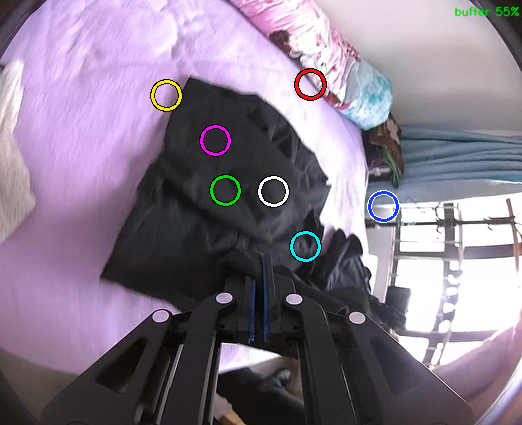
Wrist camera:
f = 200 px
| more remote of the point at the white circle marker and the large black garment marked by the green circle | point at the white circle marker |
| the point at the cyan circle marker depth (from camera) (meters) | 0.55 |
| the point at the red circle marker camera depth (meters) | 0.72 |
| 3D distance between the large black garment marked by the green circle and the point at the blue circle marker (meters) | 1.31 |
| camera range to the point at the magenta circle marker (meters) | 0.38 |
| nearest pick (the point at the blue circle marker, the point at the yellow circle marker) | point at the yellow circle marker |
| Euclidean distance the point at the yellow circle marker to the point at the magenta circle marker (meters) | 0.14 |
